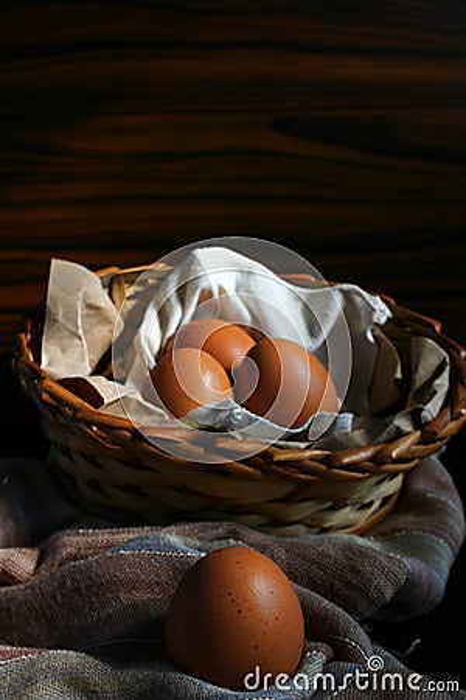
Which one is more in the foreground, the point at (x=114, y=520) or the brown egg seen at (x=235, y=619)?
The brown egg seen at (x=235, y=619) sits closer.
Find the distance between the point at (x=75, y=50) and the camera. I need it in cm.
71.9 centimeters.
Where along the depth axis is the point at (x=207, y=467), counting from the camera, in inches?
Close to 22.1 inches.
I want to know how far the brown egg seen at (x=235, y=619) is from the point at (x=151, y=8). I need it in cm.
Straight line: 33.3 centimeters.
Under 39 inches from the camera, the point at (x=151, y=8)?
Yes.
